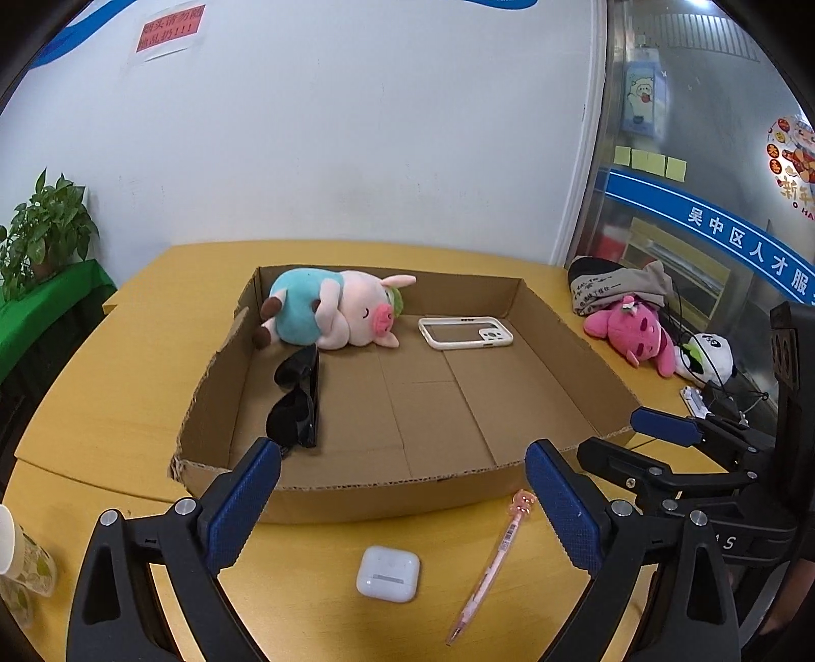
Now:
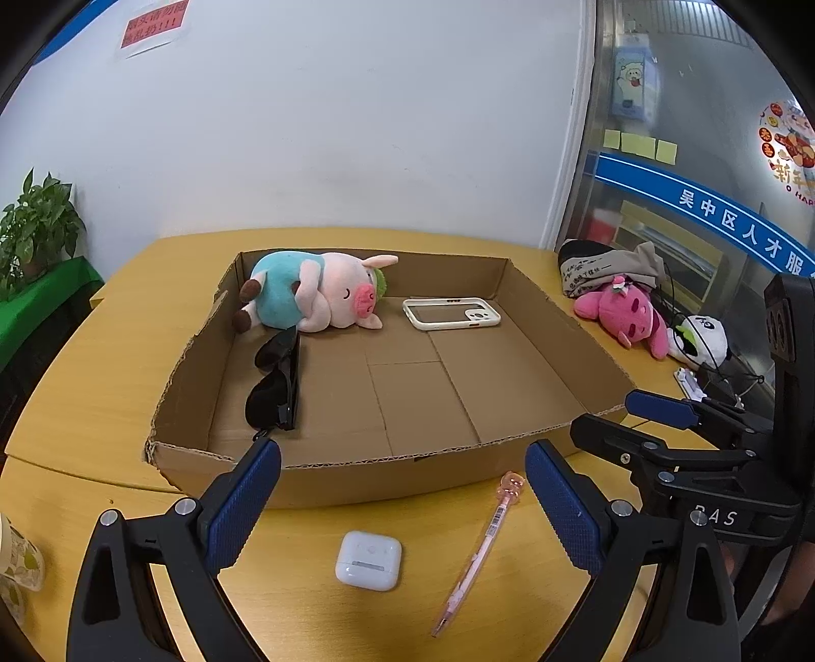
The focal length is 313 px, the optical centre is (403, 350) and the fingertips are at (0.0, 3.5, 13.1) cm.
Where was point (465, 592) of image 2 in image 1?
[479, 603]
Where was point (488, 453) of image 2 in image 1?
[504, 474]
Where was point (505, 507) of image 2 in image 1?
[517, 524]
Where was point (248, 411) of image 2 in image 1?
[269, 427]
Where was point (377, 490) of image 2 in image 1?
[398, 508]
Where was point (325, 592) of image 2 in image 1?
[345, 603]
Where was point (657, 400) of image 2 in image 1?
[662, 417]
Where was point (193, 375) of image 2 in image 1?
[215, 391]
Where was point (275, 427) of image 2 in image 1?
[296, 444]
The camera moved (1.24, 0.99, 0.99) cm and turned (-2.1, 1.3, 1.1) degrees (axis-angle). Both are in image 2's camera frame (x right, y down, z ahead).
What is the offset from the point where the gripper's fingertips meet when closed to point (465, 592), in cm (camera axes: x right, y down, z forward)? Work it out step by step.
Match in image 1: (479, 603)
Lens distortion: too large to triangulate
Depth by eye ~ 17.6 cm
Right of the camera ~ 4.6 cm
Down from the camera ~ 17.8 cm
Offset = (right, down, depth) - fingertips = (4.6, 17.8, 17.6) - (0.0, 3.5, 13.1) = (4.6, 14.3, 4.5) cm
Between the fingers? no
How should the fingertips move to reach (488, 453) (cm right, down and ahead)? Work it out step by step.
Match in image 1: (504, 474)
Lens distortion: small
With the camera's turn undone = (504, 474) rotated by (2.1, -1.3, -1.1) degrees = (497, 458)
Disparity in x = 497 - 488 = 9 px, too small to triangulate
Depth by eye ~ 20.6 cm
Right of the camera ~ 6.0 cm
Down from the camera ~ 7.2 cm
Offset = (right, down, depth) - fingertips = (6.0, 7.2, 20.6) - (0.0, 3.5, 13.1) = (6.0, 3.7, 7.5) cm
Between the fingers? no
